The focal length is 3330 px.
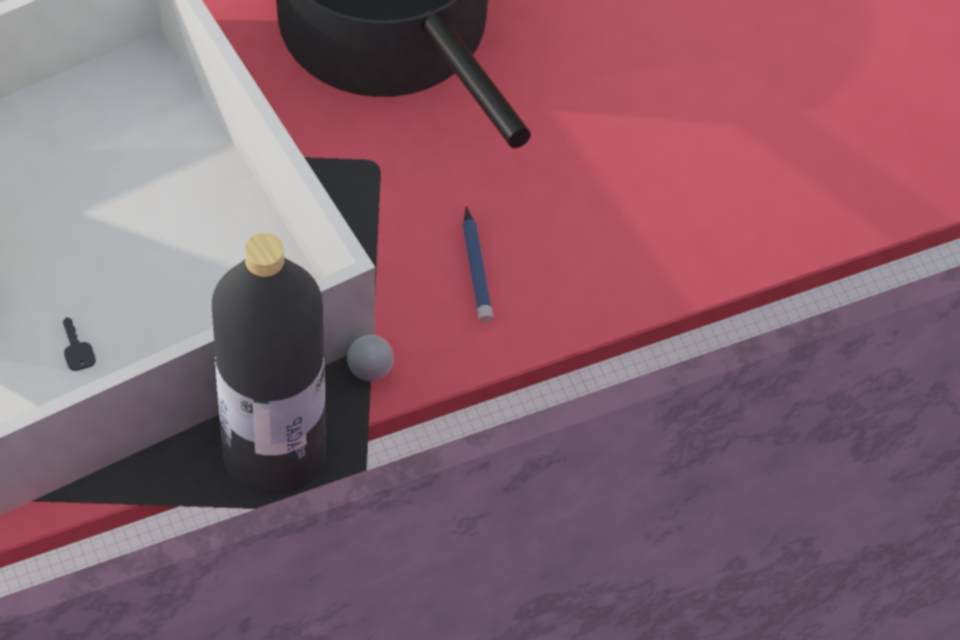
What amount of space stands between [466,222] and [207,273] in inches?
9.17

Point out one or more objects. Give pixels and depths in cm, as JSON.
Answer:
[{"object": "ball", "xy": [370, 358], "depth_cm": 283.8}, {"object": "bottle", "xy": [270, 370], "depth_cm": 263.5}]

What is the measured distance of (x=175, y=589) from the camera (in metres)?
2.41

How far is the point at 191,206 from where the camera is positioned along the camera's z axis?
2.96m

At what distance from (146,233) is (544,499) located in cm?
57.7

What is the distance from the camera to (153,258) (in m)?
2.93

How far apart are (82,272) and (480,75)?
389 millimetres

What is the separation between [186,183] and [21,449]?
1.162 feet

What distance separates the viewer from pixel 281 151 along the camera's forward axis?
2857 mm

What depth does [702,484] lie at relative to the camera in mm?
2617

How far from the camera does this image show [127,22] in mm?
3023

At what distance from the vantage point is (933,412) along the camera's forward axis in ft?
8.79

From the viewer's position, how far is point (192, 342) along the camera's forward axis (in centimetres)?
274.4

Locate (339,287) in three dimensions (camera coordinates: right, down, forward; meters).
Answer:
(-0.118, -0.027, 2.784)

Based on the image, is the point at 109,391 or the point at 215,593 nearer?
the point at 215,593

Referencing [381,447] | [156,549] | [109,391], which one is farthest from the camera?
[381,447]

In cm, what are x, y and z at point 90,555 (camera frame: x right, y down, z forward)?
(-44.1, 26.6, 376.6)

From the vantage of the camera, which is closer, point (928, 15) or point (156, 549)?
point (156, 549)
